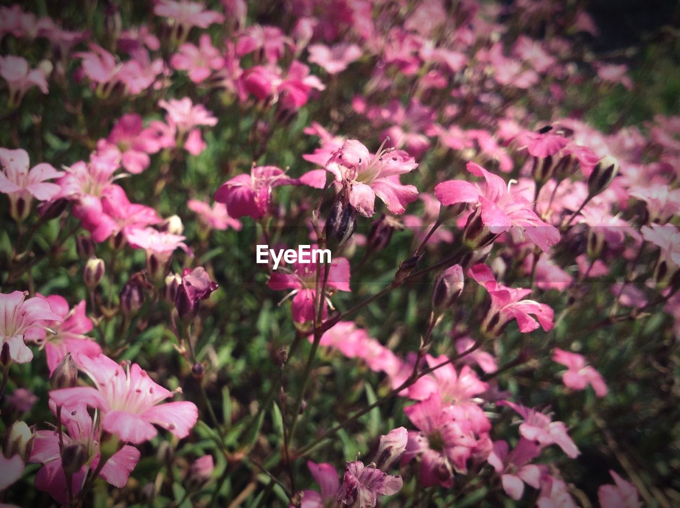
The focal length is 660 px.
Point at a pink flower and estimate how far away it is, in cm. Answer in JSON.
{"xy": [128, 400], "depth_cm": 8.6}
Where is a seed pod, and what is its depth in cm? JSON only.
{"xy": [340, 224], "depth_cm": 9.2}
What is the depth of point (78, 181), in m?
0.12
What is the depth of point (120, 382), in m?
0.09
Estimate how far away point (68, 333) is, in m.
0.11
